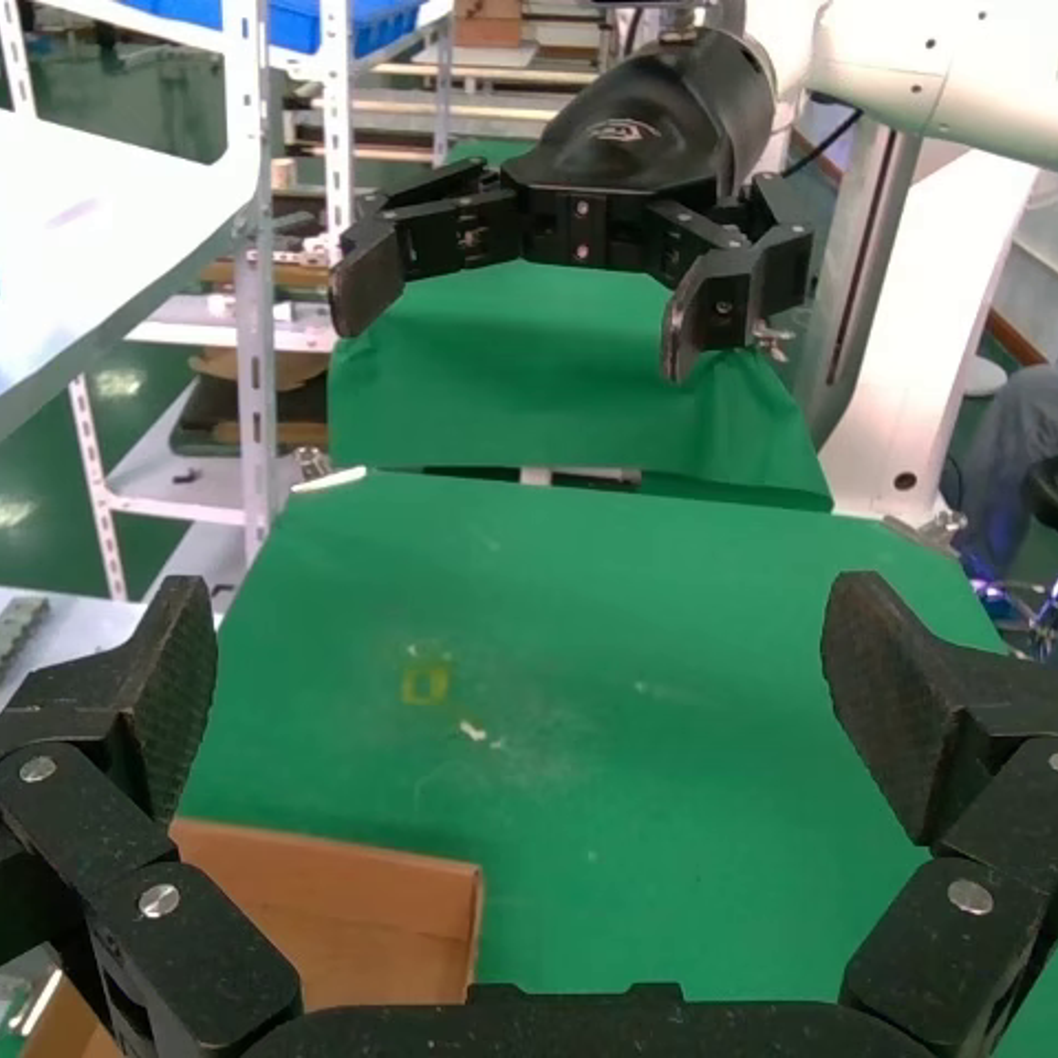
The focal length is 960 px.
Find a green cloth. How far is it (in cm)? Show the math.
Pixel: (503, 373)
Edge pixels: (336, 354), (790, 398)
Span in pixels = √((790 - 336)² + (398 - 354)²) = 456 px
Physical span ≈ 63.6 cm
Depth = focal length · physical span / span in pixels = 960 · 63.6 / 456 = 133.9 cm
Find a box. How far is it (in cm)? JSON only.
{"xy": [366, 913], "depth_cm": 50.0}
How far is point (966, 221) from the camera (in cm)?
169.4
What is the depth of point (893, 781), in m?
0.135
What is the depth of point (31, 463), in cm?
250.6
